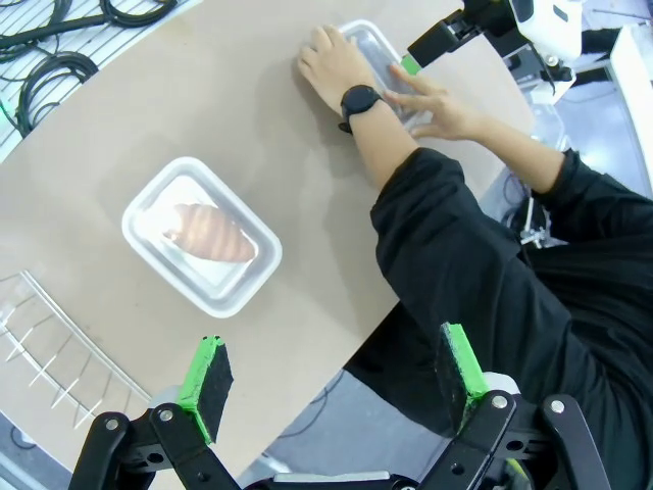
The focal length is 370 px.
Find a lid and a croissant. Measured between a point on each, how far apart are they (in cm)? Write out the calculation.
Lid: pixel (187, 224), depth ~ 44.7 cm
Croissant: pixel (207, 235), depth ~ 45.3 cm
Offset across the image ~ 2.9 cm
Depth offset = 45.3 - 44.7 = 0.6 cm
Total distance = sqrt(offset across the image**2 + depth offset**2) = sqrt(2.9**2 + 0.6**2) = 3.0 cm
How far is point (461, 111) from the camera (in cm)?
51.7
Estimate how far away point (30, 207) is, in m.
0.388
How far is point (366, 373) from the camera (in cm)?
66.7
